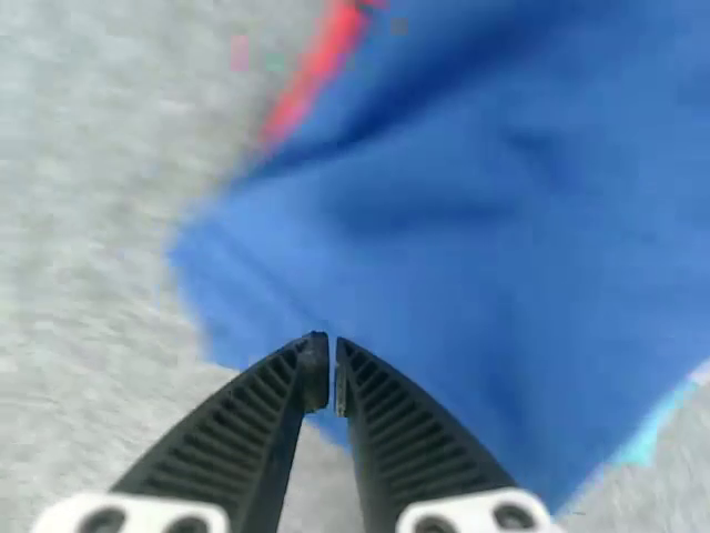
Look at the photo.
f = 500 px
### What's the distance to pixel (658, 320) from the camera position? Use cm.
23cm

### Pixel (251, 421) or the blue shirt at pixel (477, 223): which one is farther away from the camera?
The blue shirt at pixel (477, 223)

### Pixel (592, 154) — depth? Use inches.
8in

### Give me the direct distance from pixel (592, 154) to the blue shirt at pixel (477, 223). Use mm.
55mm

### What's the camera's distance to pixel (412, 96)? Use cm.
21cm

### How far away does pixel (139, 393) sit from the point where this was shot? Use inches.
10in

